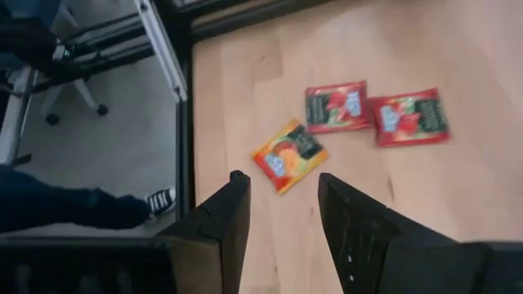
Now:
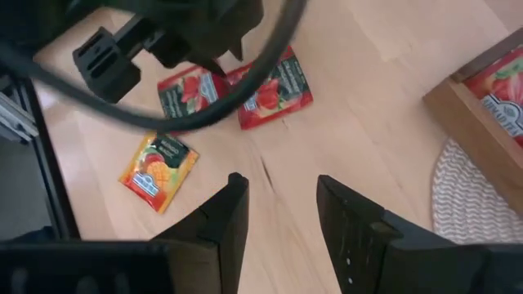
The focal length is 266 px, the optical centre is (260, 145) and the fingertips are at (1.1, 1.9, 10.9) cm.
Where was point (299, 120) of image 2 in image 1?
[433, 151]
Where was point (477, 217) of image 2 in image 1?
out of view
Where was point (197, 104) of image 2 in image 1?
[339, 114]
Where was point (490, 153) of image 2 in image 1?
out of view
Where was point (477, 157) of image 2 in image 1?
out of view
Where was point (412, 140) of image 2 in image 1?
out of view
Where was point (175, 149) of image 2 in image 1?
[309, 144]
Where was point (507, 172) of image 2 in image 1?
out of view
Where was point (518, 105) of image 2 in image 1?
out of view
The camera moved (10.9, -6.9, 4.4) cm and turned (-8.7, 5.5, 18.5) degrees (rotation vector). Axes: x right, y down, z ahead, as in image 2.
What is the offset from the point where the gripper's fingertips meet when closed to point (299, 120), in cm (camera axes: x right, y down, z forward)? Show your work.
Same point in image 1: (433, 151)
Lens distortion: small
With the camera's turn undone = (433, 151) rotated by (8.7, -5.5, -18.5) degrees = (389, 62)
Parallax in x = 389 - 299 = 90 px
Pixels from centre = 389 - 260 = 129 px
Depth = (focal length * move right - pixels from centre * move ahead) / parallax = (266 * 10.9 - 129 * 4.4) / 90 = (2899.4 - 567.6) / 90 = 2331.8 / 90 = 25.9 cm
Right of the camera = (x - centre x) * depth / focal length = (299 - 260) * 25.9 / 266 = 3.8 cm
Down from the camera = (y - centre y) * depth / focal length = (120 - 145) * 25.9 / 266 = -2.4 cm
From the fingertips = (right, down, depth) - fingertips = (3.8, -2.4, 25.9) - (1.1, 1.9, 10.9) = (2.7, -4.3, 15.0) cm
Would the fingertips close on that exact spot? no
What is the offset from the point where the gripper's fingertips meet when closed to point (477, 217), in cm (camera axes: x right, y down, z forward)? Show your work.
Same point in image 1: out of view, so can't triangulate
Estimated depth ≈ 20.6 cm
Right of the camera ≈ 17.1 cm
Down from the camera ≈ 5.7 cm
From the fingertips = (right, down, depth) - fingertips = (17.1, 5.7, 20.6) - (1.1, 1.9, 10.9) = (16.0, 3.8, 9.7) cm
Would the fingertips close on that exact spot? no
